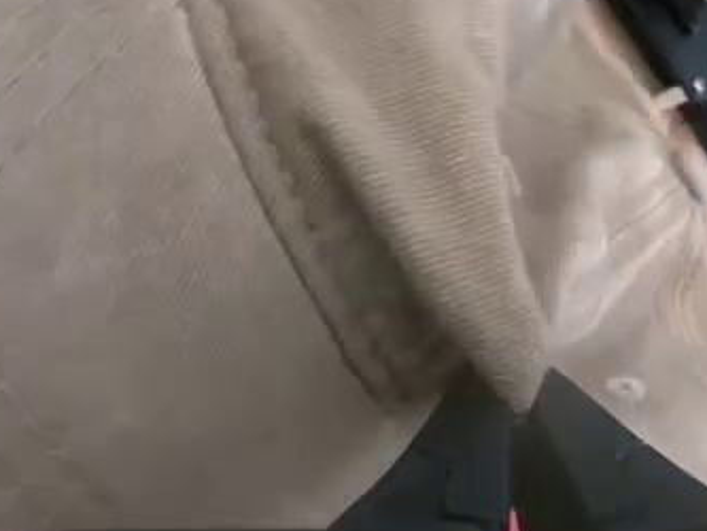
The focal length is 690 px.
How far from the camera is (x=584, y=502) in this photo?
2.44 inches

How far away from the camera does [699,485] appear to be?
63 millimetres

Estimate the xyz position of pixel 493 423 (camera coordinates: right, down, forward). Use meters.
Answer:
(0.016, 0.018, 0.079)

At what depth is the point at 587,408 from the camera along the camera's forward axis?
0.082m

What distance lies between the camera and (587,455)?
70 mm

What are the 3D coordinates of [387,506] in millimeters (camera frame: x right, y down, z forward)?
(3, 21, 61)

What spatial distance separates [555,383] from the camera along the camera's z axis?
91 millimetres

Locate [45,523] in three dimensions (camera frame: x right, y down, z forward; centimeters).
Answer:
(-4.9, 4.1, 11.6)

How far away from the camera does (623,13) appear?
381 mm

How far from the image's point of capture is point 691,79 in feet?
1.274

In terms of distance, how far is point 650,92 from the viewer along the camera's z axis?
0.392m

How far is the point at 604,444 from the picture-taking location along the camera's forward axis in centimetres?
7.2
